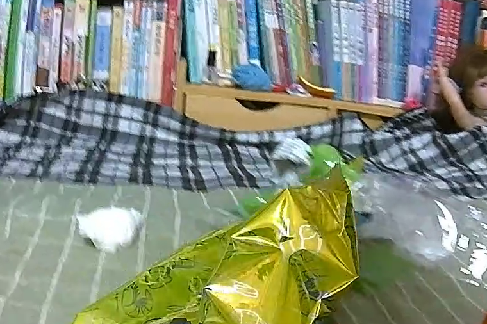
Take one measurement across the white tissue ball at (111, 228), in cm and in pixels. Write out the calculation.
Real size ≈ 3.5 cm
Edges: (107, 208), (116, 250)
Size in the image = sqrt((116 - 107)^2 + (250 - 208)^2) = 43 px
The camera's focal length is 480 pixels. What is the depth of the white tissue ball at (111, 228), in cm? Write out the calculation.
Distance = focal length * real size / size in the image = 480 * 3.5 / 43 = 39.1 cm
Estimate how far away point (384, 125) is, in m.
0.787
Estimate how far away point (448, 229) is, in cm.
40.7
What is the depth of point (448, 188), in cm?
61.8
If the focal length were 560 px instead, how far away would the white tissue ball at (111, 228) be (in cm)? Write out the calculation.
Distance = focal length * real size / size in the image = 560 * 3.5 / 43 = 45.6 cm
